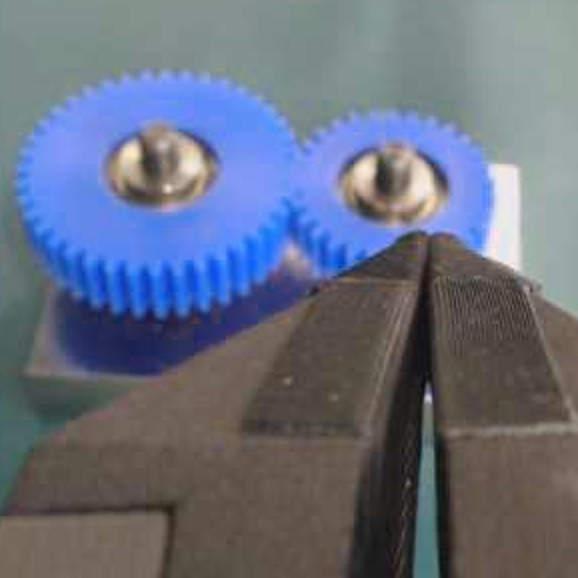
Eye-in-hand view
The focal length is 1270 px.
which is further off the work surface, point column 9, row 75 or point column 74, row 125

point column 74, row 125

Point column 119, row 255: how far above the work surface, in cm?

6.6 centimetres

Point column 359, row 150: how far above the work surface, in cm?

6.5 centimetres

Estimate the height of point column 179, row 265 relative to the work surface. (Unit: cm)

6.5 centimetres

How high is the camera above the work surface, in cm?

34.1 centimetres

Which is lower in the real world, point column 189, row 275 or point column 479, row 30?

point column 479, row 30

